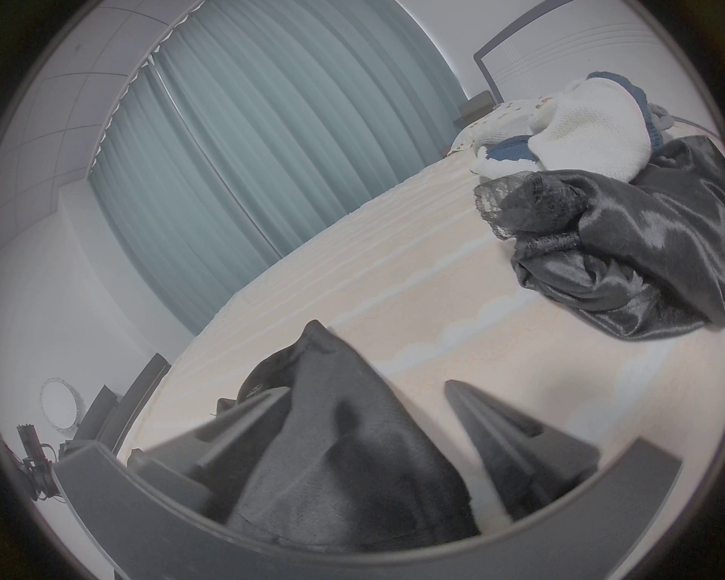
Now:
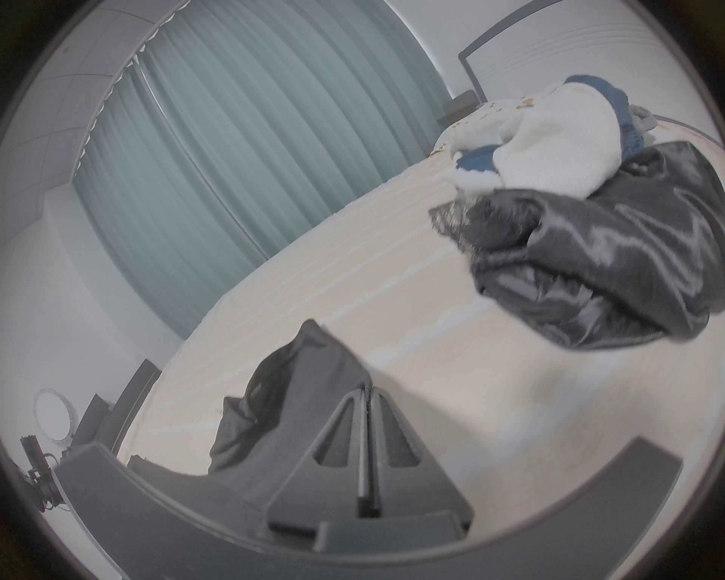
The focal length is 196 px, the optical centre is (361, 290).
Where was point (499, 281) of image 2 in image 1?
[548, 268]
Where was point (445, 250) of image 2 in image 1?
[477, 242]
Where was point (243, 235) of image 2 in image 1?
[258, 233]
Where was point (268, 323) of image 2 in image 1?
[283, 319]
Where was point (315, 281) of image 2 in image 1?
[334, 276]
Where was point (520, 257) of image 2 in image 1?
[569, 243]
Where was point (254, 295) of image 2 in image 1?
[268, 291]
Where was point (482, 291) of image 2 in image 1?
[524, 282]
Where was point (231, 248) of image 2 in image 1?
[245, 246]
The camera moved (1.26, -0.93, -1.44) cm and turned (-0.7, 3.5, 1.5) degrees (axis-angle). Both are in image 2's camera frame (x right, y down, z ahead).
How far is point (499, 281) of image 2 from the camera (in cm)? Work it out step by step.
Same point in image 1: (548, 268)
Lens distortion: too large to triangulate
Depth ≈ 9.3 cm
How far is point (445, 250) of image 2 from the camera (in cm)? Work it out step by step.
Same point in image 1: (477, 242)
Lens distortion: too large to triangulate
Depth ≈ 17.9 cm
